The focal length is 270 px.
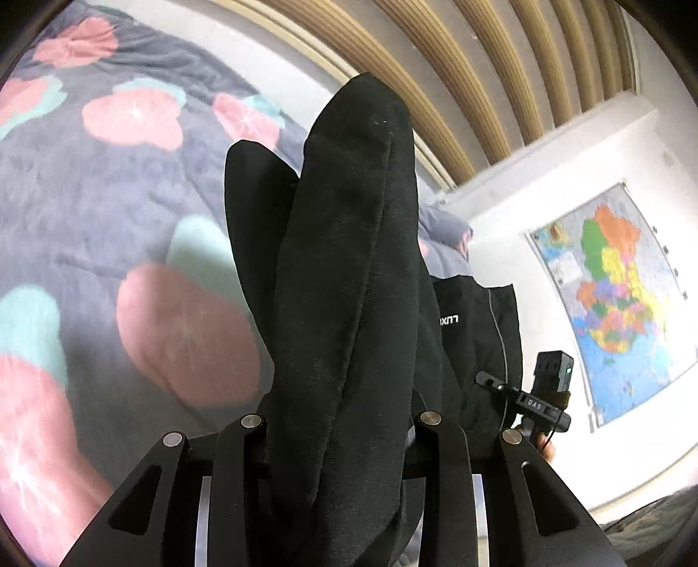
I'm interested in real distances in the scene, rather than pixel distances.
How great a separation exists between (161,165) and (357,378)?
46.5cm

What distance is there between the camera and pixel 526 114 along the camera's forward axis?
2.238 ft

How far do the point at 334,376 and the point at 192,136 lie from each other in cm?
55.9

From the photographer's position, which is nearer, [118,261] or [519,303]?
[118,261]

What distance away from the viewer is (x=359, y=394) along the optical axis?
0.234 feet

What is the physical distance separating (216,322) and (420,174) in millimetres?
987

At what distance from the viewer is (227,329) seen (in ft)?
1.13

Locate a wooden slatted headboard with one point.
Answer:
(457, 65)

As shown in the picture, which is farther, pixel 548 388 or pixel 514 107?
pixel 514 107

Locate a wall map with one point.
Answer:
[611,301]

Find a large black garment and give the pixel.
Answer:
(344,278)

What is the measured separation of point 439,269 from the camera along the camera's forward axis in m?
0.90

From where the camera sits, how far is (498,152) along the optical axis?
2.882ft

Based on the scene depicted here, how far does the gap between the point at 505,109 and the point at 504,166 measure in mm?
286

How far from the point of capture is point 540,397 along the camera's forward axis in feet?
1.04

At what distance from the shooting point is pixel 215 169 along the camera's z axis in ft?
1.43

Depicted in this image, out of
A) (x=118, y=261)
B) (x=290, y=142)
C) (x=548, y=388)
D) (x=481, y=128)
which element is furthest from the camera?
(x=481, y=128)

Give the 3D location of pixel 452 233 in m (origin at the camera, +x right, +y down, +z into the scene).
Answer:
(0.430, -0.250, 0.988)

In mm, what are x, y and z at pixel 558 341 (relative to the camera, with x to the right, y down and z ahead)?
(891, 185, 851)

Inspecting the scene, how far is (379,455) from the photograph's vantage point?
2.48 inches
